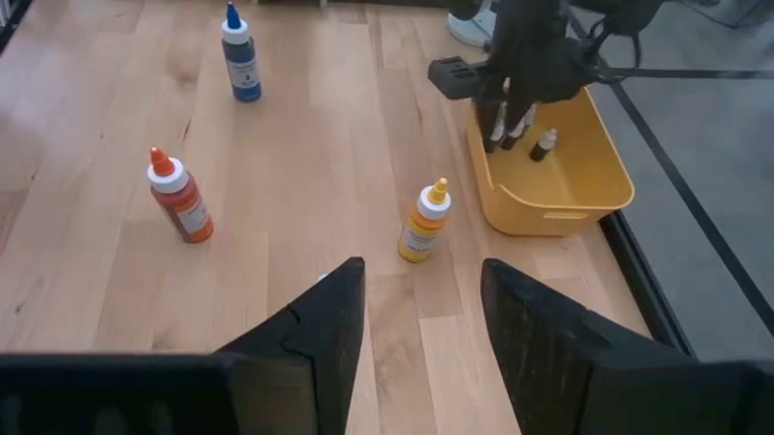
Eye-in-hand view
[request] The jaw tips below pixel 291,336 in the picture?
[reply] no
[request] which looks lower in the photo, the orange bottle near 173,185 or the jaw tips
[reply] the jaw tips
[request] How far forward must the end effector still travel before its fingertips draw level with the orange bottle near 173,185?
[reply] 207 mm
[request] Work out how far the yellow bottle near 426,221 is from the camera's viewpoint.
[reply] 345 mm
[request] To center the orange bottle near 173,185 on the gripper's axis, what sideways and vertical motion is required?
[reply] left by 183 mm, down by 33 mm
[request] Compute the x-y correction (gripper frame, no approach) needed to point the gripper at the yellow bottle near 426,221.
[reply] right by 24 mm, down by 71 mm
